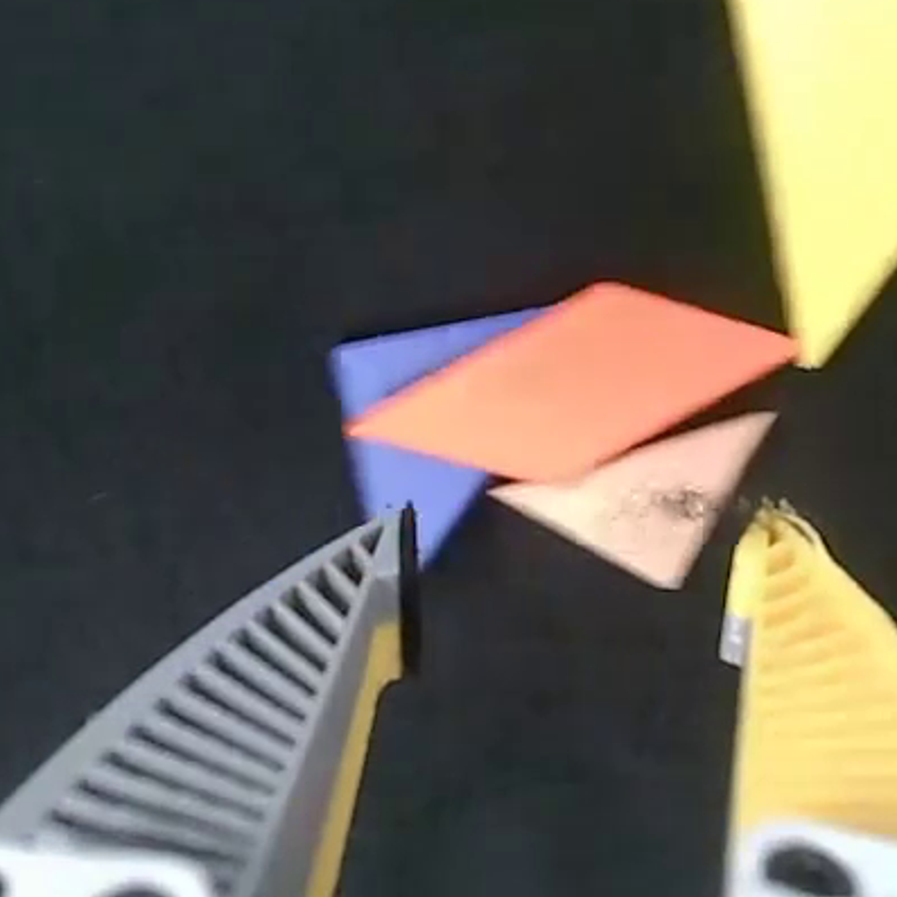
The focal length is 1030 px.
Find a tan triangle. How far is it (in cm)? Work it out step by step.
Location: (645, 504)
Edges: (632, 452), (672, 588)
Span in pixels = √((672 - 632)² + (588 - 452)²) = 142 px
Real span ≈ 2.4 cm
Distance = focal length · real span / span in pixels = 1030 · 2.4 / 142 = 17.4 cm
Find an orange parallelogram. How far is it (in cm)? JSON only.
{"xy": [577, 378], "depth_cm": 16.6}
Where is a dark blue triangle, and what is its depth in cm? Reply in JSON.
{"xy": [371, 376], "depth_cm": 17.7}
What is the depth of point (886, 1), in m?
0.163
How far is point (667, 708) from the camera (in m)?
0.183
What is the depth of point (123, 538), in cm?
19.5
